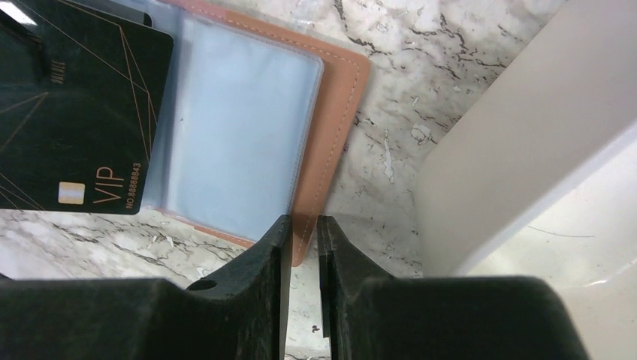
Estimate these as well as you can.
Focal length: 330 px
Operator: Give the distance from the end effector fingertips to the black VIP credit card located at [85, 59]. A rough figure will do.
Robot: About 0.11 m.
